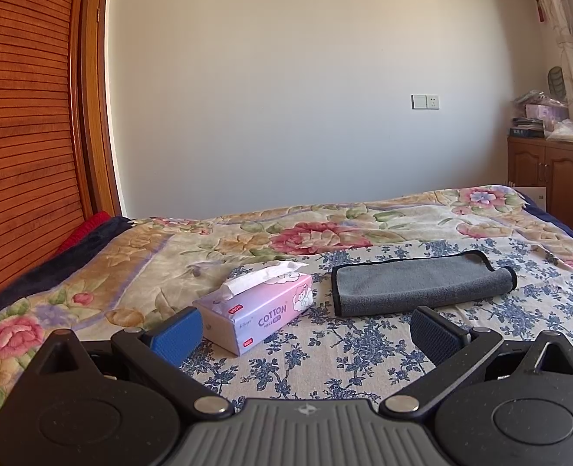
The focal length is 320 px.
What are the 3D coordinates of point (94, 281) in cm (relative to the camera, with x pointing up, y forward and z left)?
(-10.5, 61.5, 42.3)

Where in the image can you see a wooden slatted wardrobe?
[15, 108]

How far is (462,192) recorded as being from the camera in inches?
41.46

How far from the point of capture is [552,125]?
49.03 inches

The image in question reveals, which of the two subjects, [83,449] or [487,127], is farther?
[487,127]

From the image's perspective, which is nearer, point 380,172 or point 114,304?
point 114,304

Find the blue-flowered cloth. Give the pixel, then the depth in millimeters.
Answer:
(349, 351), 366 millimeters

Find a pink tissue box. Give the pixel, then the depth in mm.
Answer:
(258, 310), 395 mm

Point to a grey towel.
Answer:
[419, 284]

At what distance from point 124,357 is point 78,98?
3.453 ft

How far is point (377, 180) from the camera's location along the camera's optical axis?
1797 millimetres

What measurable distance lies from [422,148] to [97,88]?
1.997 m

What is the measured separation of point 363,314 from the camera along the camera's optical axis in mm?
435

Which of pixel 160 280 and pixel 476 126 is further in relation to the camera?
pixel 476 126

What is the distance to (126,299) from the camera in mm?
580

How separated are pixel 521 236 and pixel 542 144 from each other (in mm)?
1085

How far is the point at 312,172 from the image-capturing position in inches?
71.16

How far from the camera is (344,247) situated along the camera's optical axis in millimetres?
768

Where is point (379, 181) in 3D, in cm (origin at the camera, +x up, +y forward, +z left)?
(30.0, 179.6, -53.4)

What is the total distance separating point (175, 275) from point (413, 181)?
1.526 m

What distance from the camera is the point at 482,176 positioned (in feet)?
5.685
